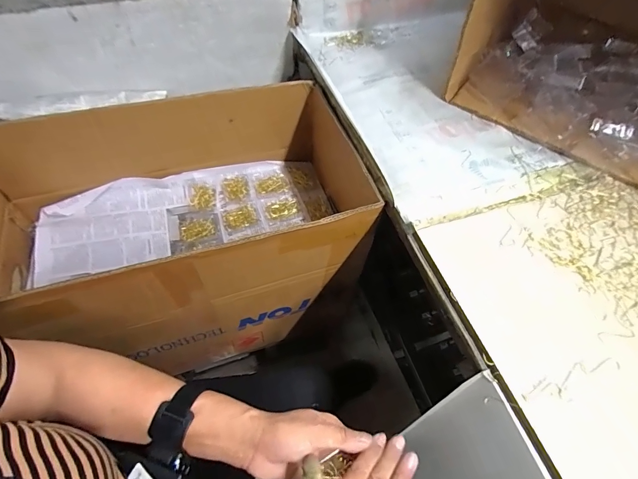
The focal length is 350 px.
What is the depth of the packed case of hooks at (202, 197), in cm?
71.5
